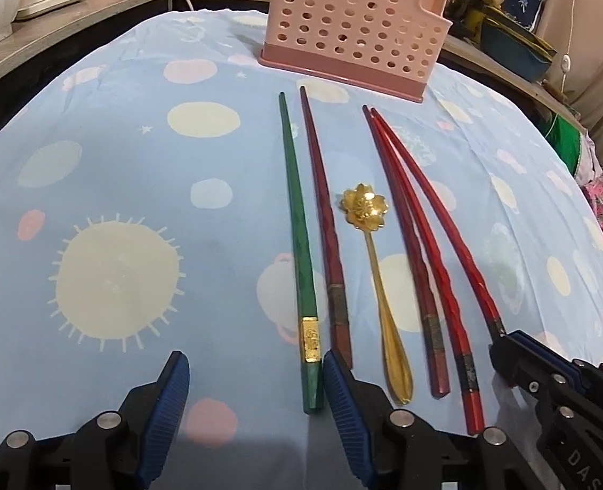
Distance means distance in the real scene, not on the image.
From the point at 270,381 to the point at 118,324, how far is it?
0.068 meters

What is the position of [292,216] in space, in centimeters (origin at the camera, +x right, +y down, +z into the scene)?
(-0.5, -1.5, 17.4)

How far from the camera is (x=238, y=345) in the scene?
0.127 metres

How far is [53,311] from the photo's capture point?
112mm

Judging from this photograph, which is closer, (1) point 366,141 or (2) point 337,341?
(2) point 337,341

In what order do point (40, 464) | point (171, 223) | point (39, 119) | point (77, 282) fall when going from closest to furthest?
point (40, 464) < point (77, 282) < point (171, 223) < point (39, 119)

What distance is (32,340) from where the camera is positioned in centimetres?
10.2

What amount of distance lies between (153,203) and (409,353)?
149 mm

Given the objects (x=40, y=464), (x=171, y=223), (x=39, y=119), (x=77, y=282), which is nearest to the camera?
(x=40, y=464)

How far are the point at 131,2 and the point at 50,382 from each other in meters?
0.553

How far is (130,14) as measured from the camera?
0.386m

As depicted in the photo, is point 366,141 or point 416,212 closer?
point 416,212

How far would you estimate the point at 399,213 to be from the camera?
0.641ft

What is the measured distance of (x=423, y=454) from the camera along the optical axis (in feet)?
0.206

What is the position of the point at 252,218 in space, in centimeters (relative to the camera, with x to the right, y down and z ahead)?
(-2.5, -1.4, 16.9)

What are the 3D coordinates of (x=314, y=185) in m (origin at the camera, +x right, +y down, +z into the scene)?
(0.008, -0.035, 0.194)

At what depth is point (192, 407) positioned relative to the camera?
4.21 inches

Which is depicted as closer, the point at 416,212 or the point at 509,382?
the point at 509,382

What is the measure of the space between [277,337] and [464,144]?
271mm

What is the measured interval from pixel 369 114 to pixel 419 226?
124 mm

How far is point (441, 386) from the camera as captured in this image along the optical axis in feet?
0.424

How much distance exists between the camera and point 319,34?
274mm

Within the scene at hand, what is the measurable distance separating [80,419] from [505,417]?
197 millimetres
